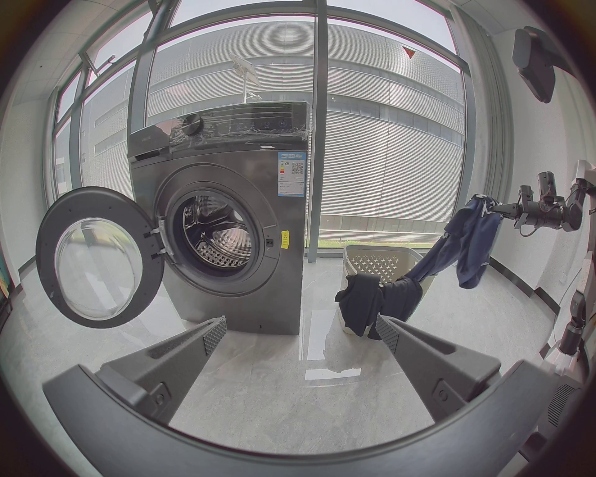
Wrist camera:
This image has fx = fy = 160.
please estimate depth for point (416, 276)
Maybe 19.6in.
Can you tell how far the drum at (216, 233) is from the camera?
Maybe 29.5in.
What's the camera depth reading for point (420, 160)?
About 41.3in from the camera.
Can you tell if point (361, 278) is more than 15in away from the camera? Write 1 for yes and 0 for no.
1
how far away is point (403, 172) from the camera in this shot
Its depth is about 43.2in.
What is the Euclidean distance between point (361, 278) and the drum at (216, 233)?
Just about 26.7in.
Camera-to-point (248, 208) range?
The camera is 16.7in from point (248, 208).
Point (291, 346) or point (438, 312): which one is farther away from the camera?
Point (438, 312).
